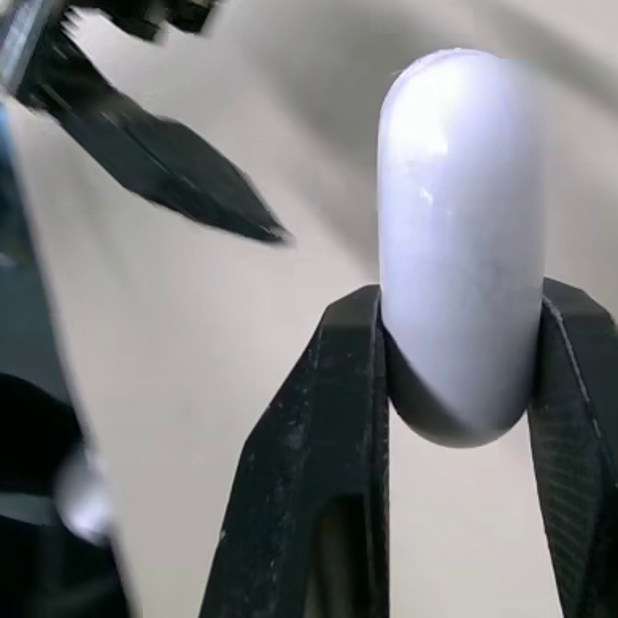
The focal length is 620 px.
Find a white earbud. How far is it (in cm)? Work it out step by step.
Location: (463, 253)
Edges: (380, 247), (542, 247)
Span in pixels = 542 - 380 = 162 px
Actual span ≈ 2.0 cm
Distance = focal length · actual span / span in pixels = 620 · 2.0 / 162 = 7.7 cm
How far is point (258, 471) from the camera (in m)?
0.063
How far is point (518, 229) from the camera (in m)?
0.074
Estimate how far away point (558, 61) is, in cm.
21.6
